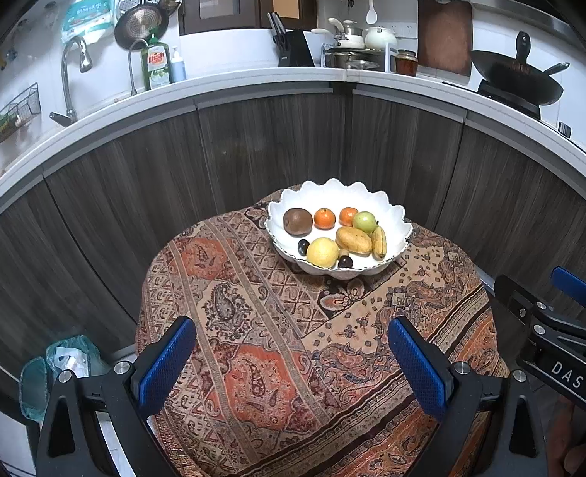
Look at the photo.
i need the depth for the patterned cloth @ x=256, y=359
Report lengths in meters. It's roughly 0.299 m from the lens.
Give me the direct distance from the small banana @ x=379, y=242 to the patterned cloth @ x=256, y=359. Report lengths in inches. That's roughly 11.8 in.
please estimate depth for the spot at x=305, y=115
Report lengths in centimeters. The spot at x=305, y=115 sits about 61.5 cm away.
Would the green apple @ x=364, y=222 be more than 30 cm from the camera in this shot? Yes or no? Yes
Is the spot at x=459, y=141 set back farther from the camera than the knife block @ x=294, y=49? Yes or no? No
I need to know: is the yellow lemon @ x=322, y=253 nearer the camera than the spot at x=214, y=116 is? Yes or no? Yes
